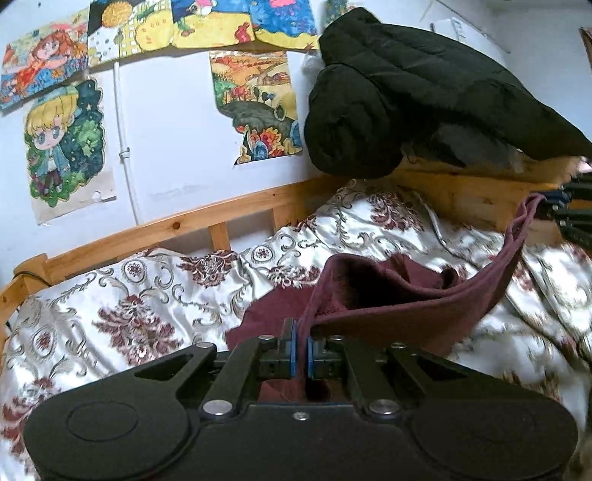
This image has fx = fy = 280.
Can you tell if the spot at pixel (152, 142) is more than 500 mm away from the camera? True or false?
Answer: True
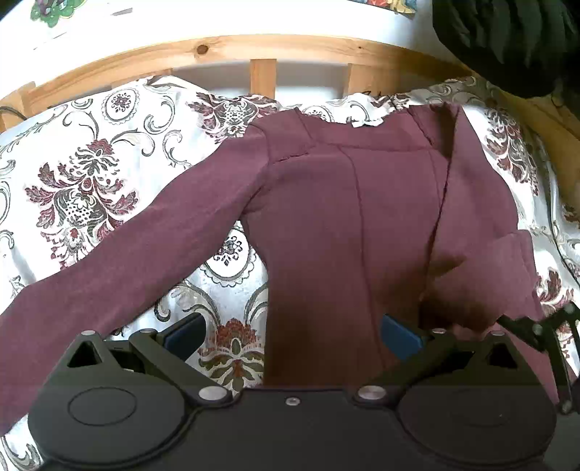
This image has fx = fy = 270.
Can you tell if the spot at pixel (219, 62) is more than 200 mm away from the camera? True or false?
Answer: True
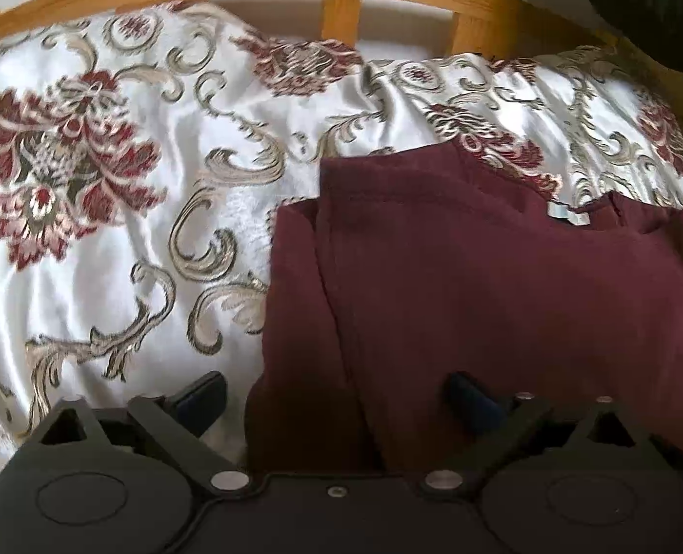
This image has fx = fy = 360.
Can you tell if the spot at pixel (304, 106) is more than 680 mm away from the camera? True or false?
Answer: False
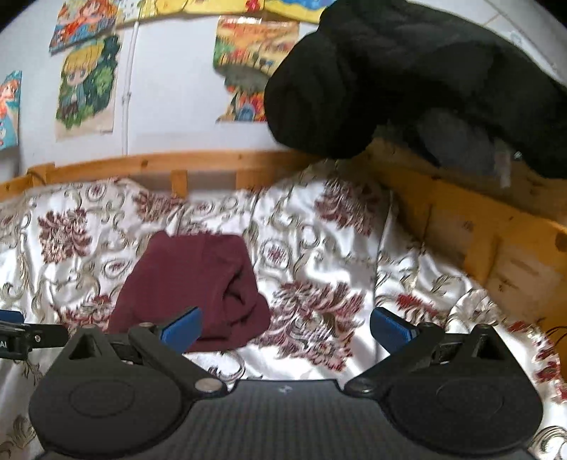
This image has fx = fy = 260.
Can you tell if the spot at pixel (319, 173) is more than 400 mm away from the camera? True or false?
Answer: True
